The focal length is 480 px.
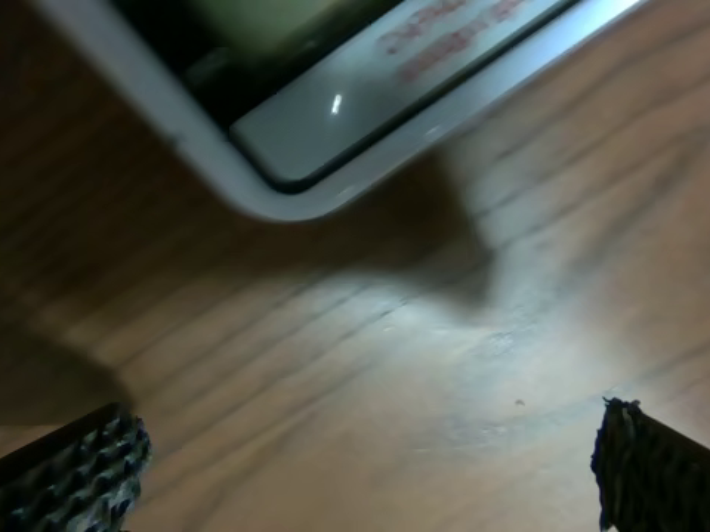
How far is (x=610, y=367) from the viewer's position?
133 millimetres

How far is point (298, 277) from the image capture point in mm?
94

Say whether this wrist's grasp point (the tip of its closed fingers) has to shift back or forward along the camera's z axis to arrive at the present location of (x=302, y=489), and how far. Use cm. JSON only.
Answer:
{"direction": "forward", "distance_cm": 3.2}

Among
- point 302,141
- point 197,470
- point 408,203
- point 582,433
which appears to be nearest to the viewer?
point 302,141

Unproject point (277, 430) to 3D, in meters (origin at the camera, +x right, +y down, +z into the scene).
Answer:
(-0.018, 0.039, 0.114)

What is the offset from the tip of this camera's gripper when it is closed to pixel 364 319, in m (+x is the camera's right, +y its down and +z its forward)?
(-0.001, -0.022, 0.009)

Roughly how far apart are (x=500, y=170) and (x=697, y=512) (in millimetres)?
65

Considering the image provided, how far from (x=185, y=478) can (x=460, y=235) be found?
8.6 cm

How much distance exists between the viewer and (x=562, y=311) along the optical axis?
11.7 centimetres

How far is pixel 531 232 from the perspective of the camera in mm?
103

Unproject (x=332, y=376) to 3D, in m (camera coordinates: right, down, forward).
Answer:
(-0.005, 0.025, 0.110)

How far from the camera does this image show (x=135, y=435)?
10.1cm

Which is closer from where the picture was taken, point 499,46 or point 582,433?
point 499,46

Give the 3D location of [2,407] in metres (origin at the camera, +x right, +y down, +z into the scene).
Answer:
(-0.067, 0.027, 0.093)

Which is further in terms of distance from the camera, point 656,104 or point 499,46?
point 656,104

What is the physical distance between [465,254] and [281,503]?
8.3 centimetres

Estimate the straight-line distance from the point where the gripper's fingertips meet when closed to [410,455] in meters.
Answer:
0.043

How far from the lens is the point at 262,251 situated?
0.296 ft

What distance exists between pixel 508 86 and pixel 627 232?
6.0 centimetres

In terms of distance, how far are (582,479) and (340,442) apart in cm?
9.6

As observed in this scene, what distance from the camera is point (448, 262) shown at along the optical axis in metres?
0.102

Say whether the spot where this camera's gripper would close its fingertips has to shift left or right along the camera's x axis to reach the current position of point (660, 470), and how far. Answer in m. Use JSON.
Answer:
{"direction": "right", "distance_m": 0.048}

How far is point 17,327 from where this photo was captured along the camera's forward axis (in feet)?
0.283

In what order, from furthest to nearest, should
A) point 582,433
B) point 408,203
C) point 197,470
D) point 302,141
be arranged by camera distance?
1. point 582,433
2. point 197,470
3. point 408,203
4. point 302,141

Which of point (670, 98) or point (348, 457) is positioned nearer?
point (670, 98)

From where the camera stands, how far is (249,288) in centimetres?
9.3

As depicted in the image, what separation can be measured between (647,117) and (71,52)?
0.103 m
